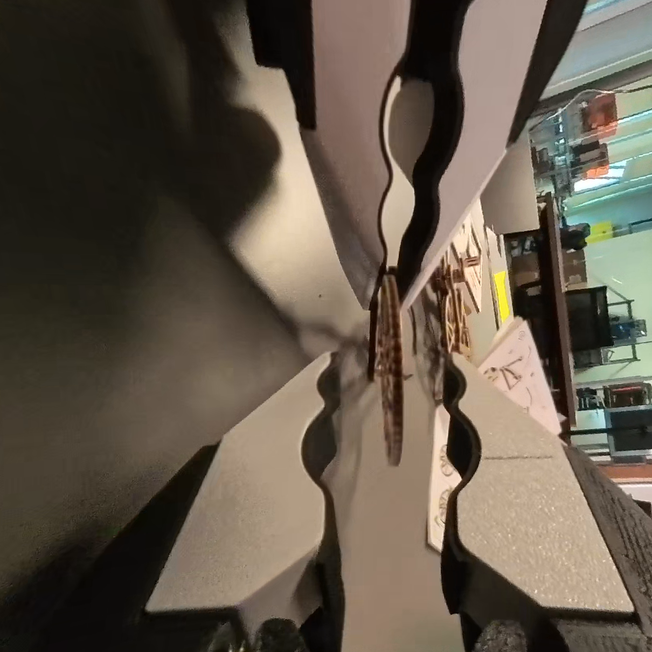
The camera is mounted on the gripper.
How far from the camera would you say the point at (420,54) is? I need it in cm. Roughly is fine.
Around 15 centimetres.
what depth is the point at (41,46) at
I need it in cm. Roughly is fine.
Around 11 centimetres.
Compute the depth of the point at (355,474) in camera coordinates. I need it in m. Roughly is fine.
Around 0.18 metres.
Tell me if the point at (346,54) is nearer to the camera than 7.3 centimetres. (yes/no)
No.
